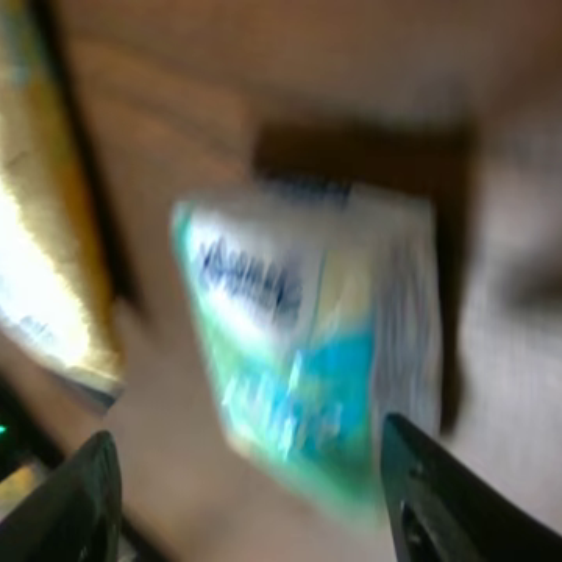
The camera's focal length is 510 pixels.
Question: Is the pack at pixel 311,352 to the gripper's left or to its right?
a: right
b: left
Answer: a

